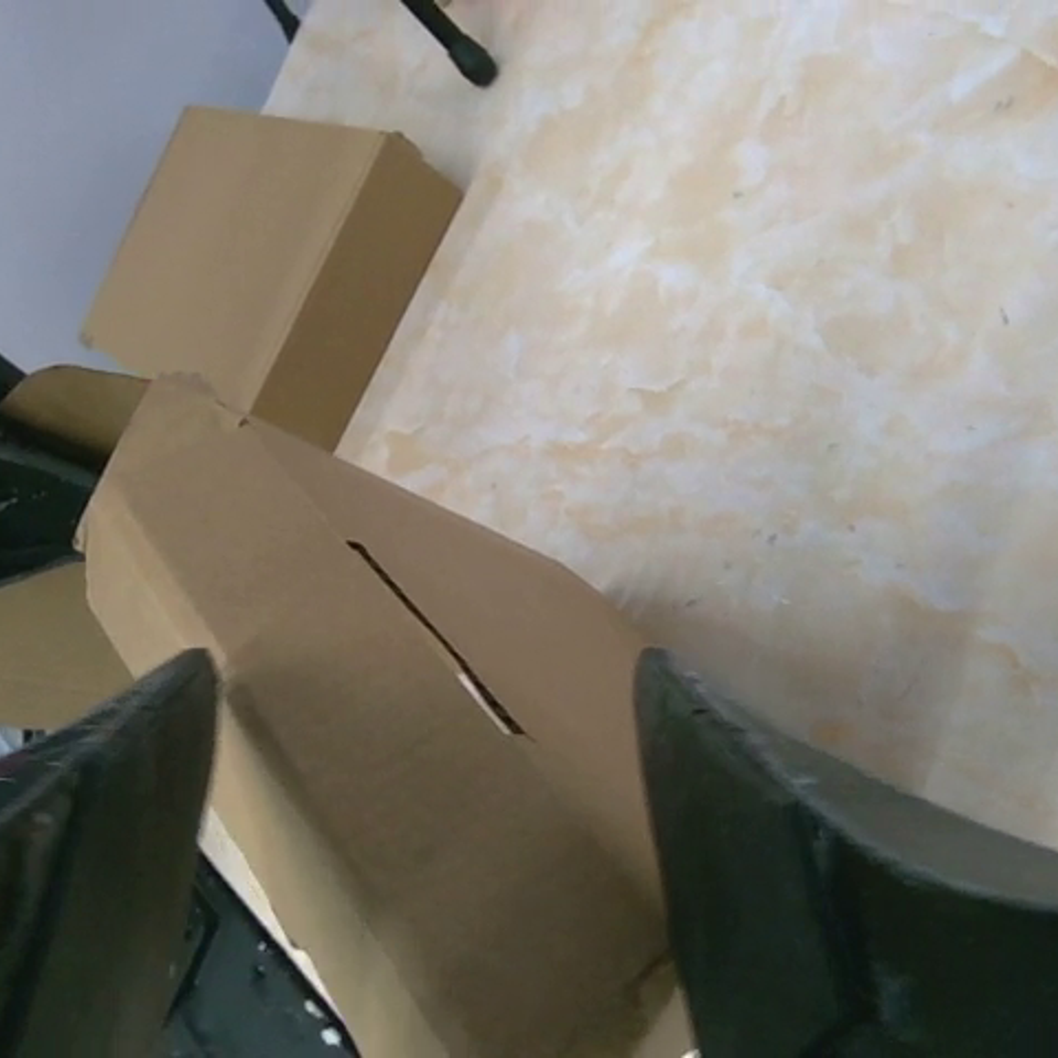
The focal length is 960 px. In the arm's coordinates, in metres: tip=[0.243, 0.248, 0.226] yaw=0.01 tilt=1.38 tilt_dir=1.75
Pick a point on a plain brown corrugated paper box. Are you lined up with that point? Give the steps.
Plain brown corrugated paper box: pixel (441, 838)
Where the gripper would land if lowered vertically: (427, 666)
Error right in the image ~ 0.008 m
Error up in the image ~ -0.028 m
Image right, in the arm's axes = (cos(yaw), sin(yaw)) = (cos(0.01), sin(0.01)) = (1.000, 0.010)
Image up, in the arm's axes = (-sin(yaw), cos(yaw)) = (-0.010, 1.000)
Move = error right * image right + error up * image up = 0.008 * (1.000, 0.010) + (-0.028) * (-0.010, 1.000) = (0.008, -0.028) m
Target = tip + move = (0.243, 0.248) + (0.008, -0.028) = (0.251, 0.220) m
Distance to move = sqrt(0.008**2 + (-0.028)**2) = 0.029 m
Lined up (within 0.02 m)? 0.029 >= 0.02, so no
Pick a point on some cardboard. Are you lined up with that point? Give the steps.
Cardboard: pixel (292, 214)
Where the gripper would land if lowered vertically: (427, 666)
Error right in the image ~ -0.228 m
Error up in the image ~ 0.339 m
Image right, in the arm's axes = (cos(yaw), sin(yaw)) = (cos(0.01), sin(0.01)) = (1.000, 0.010)
Image up, in the arm's axes = (-sin(yaw), cos(yaw)) = (-0.010, 1.000)
Move = error right * image right + error up * image up = -0.228 * (1.000, 0.010) + 0.339 * (-0.010, 1.000) = (-0.231, 0.337) m
Target = tip + move = (0.243, 0.248) + (-0.231, 0.337) = (0.012, 0.585) m
Distance to move = sqrt((-0.231)**2 + 0.337**2) = 0.409 m
Lined up (within 0.02 m)? 0.409 >= 0.02, so no
